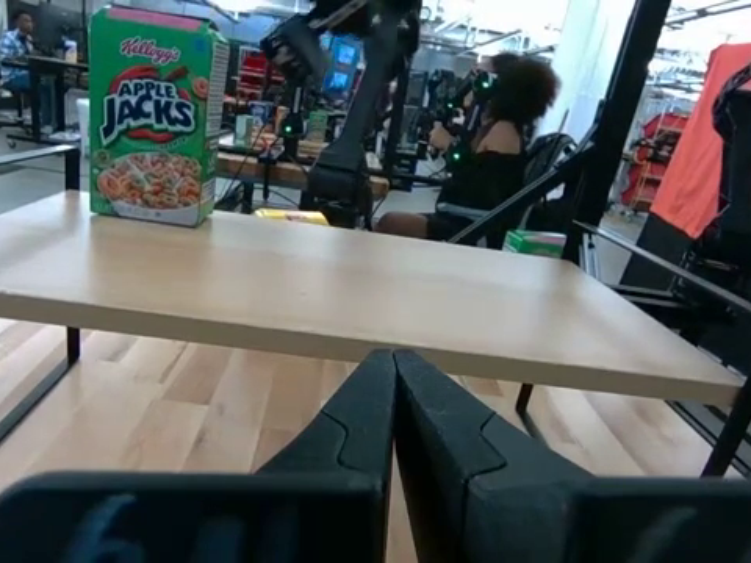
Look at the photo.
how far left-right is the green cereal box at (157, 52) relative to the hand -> Best guess: 0.110 meters to the left.
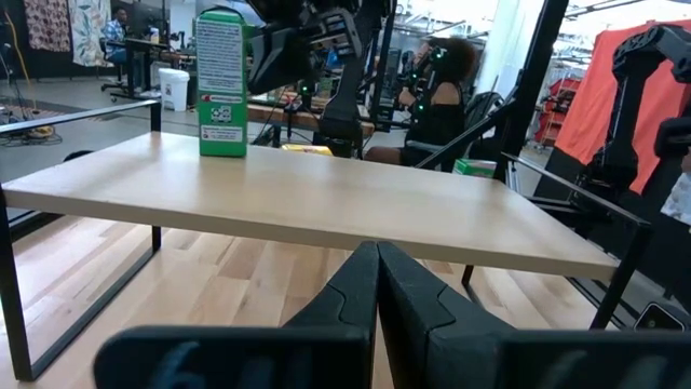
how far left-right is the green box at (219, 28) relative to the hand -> Best guess: 0.119 meters to the left.
